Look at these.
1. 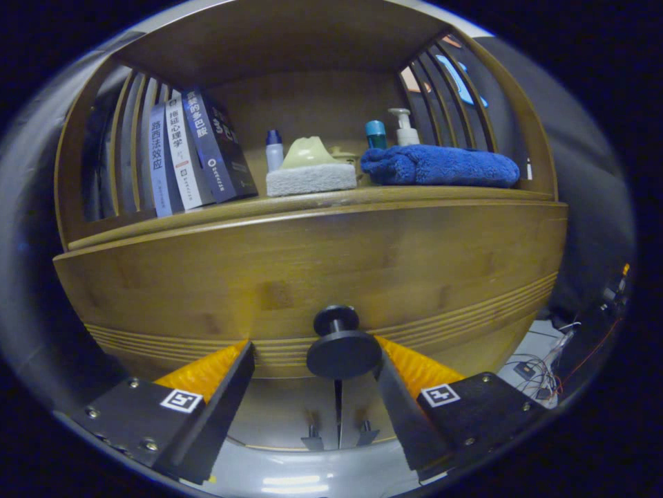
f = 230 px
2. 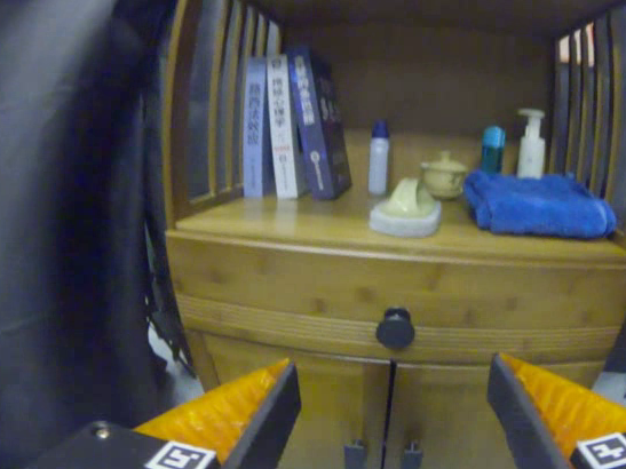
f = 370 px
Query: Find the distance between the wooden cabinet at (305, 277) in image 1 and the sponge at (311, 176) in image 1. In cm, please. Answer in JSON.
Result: {"answer_cm": 8.2}
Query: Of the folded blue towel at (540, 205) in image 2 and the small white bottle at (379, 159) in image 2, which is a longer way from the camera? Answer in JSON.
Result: {"answer": "small white bottle"}
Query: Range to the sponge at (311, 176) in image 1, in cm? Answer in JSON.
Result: {"answer_cm": 15.1}
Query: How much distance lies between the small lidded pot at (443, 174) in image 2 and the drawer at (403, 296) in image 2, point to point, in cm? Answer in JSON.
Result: {"answer_cm": 29.6}
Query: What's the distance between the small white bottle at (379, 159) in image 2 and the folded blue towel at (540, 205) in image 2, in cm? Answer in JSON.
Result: {"answer_cm": 29.1}
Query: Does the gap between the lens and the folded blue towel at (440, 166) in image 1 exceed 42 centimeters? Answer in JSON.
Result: {"answer": false}
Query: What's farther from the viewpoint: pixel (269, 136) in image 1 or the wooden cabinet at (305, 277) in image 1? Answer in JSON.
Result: {"answer": "pixel (269, 136) in image 1"}
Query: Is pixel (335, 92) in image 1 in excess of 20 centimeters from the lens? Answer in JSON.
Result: {"answer": true}
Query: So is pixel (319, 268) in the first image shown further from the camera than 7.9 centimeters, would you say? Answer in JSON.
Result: {"answer": true}
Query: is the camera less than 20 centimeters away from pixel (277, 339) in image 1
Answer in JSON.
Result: {"answer": true}
